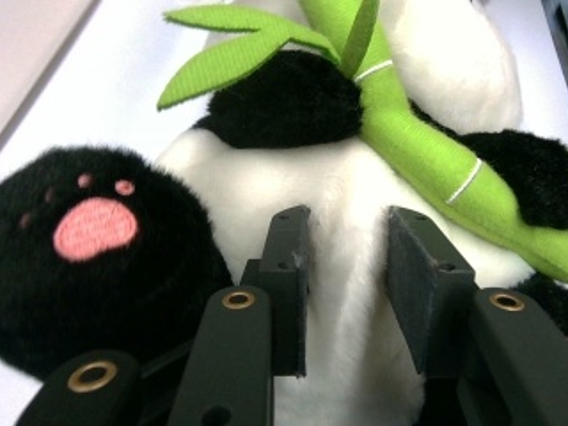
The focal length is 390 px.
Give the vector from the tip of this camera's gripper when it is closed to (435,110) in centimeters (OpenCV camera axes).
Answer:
(3.6, -4.4, 2.2)

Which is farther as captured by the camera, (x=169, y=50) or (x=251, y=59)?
(x=169, y=50)

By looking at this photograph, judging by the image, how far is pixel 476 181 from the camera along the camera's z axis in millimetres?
88

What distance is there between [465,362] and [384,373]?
0.023m

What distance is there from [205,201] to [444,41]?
0.104 m

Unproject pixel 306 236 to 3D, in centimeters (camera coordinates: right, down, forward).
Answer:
(0.6, 0.6, 9.3)

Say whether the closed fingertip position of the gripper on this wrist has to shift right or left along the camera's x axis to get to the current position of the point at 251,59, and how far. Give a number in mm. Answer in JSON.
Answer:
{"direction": "left", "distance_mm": 26}

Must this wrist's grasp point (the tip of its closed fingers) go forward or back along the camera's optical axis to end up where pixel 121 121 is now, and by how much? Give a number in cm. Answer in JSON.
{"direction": "forward", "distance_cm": 15.0}

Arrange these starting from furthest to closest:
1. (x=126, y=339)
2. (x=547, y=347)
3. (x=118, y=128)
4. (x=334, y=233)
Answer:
1. (x=118, y=128)
2. (x=334, y=233)
3. (x=126, y=339)
4. (x=547, y=347)

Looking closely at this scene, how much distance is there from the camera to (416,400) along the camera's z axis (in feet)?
0.294

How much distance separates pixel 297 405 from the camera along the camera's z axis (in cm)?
9.1

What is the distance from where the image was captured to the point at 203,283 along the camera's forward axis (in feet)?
0.281

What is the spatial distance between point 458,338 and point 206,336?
48 millimetres

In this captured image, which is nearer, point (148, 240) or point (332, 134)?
point (148, 240)

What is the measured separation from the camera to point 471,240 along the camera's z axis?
0.094 metres

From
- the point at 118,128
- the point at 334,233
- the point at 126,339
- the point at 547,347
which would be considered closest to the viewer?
the point at 547,347

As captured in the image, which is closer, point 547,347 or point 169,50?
point 547,347

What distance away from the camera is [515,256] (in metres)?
0.093

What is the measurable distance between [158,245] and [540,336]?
0.233 ft

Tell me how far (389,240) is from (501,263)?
28mm

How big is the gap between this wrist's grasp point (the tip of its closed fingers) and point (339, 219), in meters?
0.018

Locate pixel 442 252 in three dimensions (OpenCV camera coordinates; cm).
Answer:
(3.2, 0.8, 7.6)

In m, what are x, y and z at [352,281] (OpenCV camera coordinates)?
(0.016, 0.016, 0.091)

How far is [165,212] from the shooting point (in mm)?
85

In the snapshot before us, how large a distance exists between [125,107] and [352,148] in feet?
0.698

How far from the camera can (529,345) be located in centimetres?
5.6

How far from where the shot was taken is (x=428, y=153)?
0.301 ft
